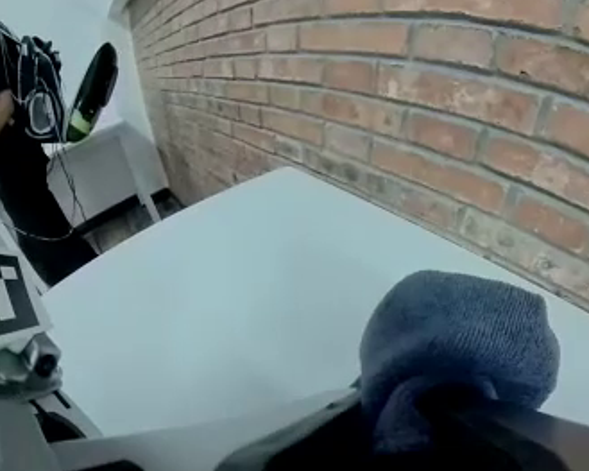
depth of the blue-grey cloth located at (x=460, y=335)
Give it in centimetres. Roughly is fine. Spell it out. Answer: Seven centimetres.
depth of the spot at (x=165, y=110)
Give it in centimetres. Roughly is fine. Spell it out. Answer: One hundred forty-eight centimetres.
depth of the spot at (x=466, y=233)
Give it in centimetres. Roughly is fine. Spell it out. Answer: Thirty-five centimetres.
depth of the spot at (x=239, y=364)
Give it in centimetres. Roughly is fine. Spell it out. Answer: Twenty-nine centimetres.
depth of the spot at (x=314, y=271)
Give it in centimetres. Roughly is fine. Spell it out. Answer: Thirty-eight centimetres.
depth of the spot at (x=416, y=11)
Give it in centimetres. Roughly is fine. Spell it out. Answer: Twenty-seven centimetres.
what depth is the spot at (x=262, y=298) at
Give it in centimetres. Roughly is fine. Spell it out. Answer: Thirty-six centimetres.
How far off is the spot at (x=294, y=325) from the blue-grey cloth located at (x=460, y=335) (centimetres)? Roughly is fine. Spell it out. Answer: Twenty-six centimetres.
